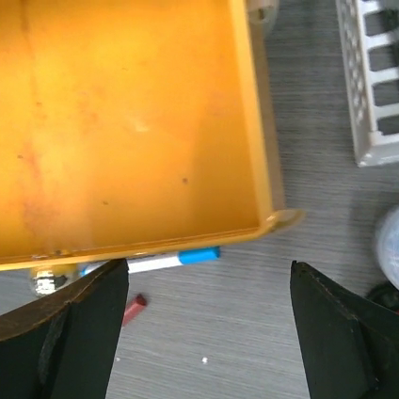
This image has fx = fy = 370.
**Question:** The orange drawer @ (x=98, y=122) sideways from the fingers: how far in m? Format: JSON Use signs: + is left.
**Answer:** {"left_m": 0.060}

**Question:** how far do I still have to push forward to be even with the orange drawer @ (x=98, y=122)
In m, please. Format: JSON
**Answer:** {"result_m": 0.090}

